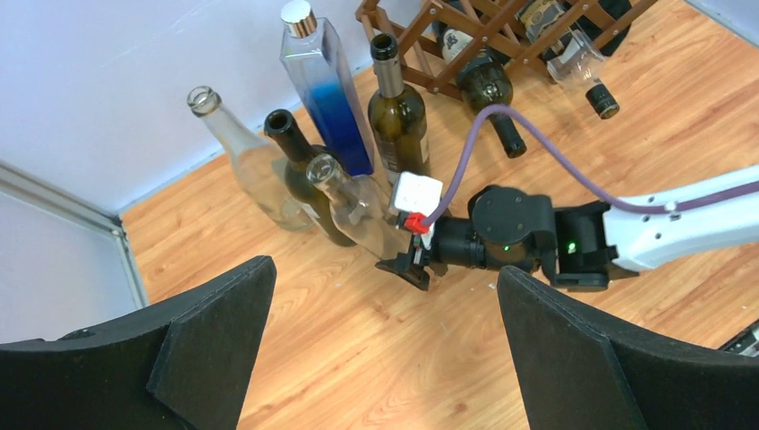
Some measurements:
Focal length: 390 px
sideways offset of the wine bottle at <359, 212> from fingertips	0.03 m left.
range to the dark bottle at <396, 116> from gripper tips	0.35 m.
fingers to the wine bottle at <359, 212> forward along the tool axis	0.18 m.
